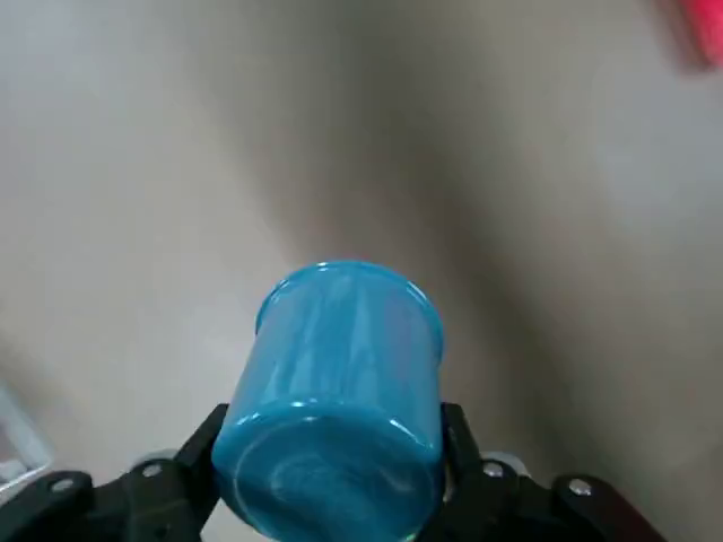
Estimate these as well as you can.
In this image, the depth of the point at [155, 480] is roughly 99 mm.
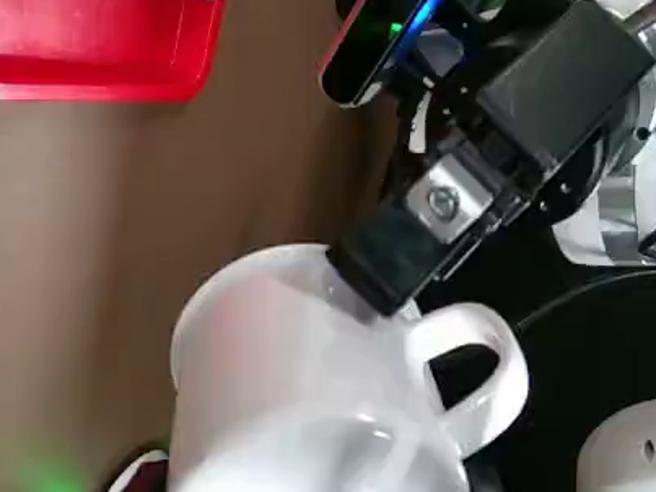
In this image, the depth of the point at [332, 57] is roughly 260 mm.
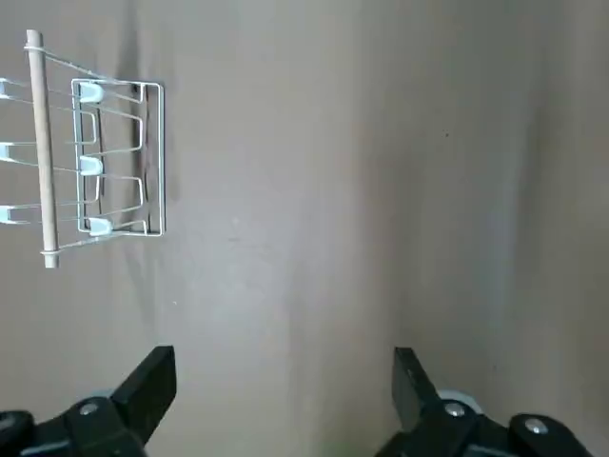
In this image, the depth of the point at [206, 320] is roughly 614 mm.
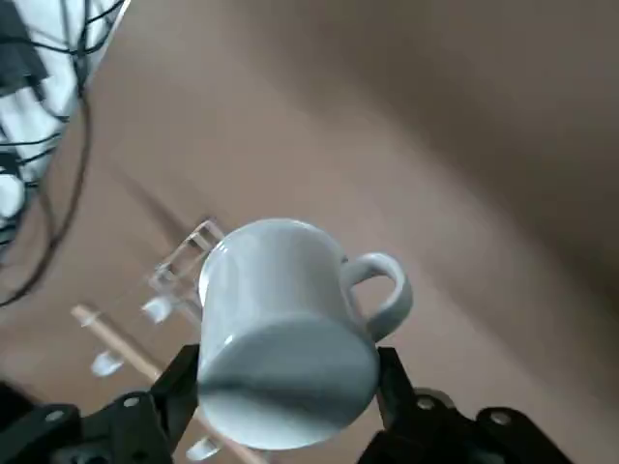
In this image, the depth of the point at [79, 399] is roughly 671 mm.
